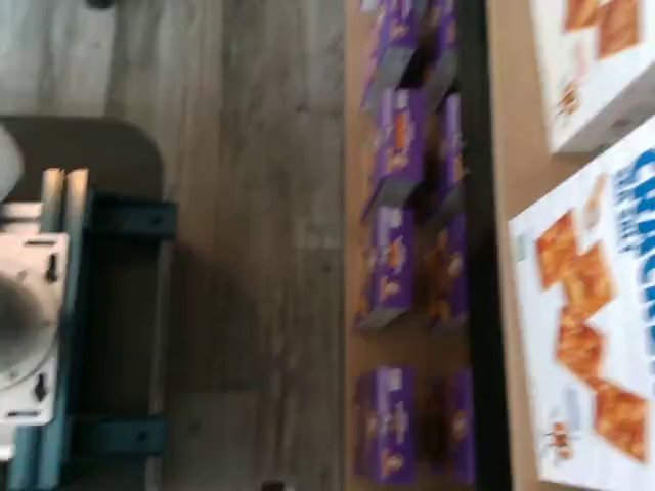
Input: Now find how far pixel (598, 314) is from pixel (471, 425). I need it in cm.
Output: 54.3 cm
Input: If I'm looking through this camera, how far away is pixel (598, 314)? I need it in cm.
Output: 26.6 cm
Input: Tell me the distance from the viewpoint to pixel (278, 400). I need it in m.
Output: 1.015 m
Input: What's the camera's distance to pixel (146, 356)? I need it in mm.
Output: 697 mm
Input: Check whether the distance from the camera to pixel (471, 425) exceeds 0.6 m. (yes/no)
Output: Yes
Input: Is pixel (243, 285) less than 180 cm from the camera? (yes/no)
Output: Yes
